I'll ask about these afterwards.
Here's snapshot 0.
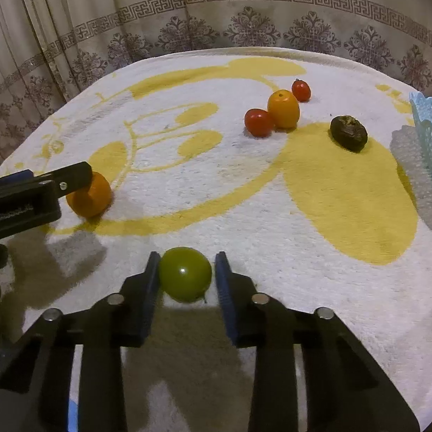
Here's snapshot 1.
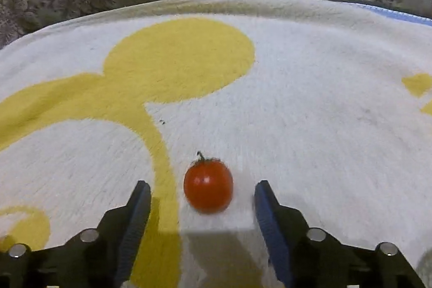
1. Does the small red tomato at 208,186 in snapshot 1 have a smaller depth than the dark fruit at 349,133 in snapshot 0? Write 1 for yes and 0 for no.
1
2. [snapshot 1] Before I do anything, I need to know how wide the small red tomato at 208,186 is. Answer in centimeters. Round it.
3
